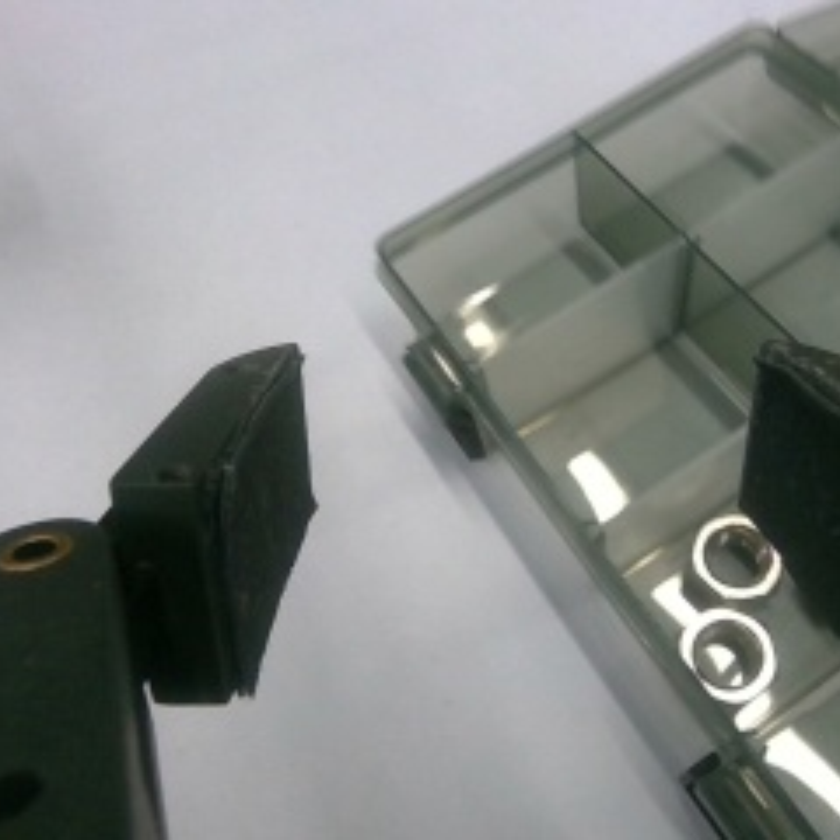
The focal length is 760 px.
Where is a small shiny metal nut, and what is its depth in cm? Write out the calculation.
Location: (726, 530)
Opposite edges: (736, 516), (736, 596)
Apparent span = 596 - 516 = 80 px
True span: about 2.0 cm
Distance = focal length * true span / apparent span = 760 * 2.0 / 80 = 19.0 cm
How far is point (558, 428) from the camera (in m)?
0.211
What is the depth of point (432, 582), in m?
0.198
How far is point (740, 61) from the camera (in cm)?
22.1
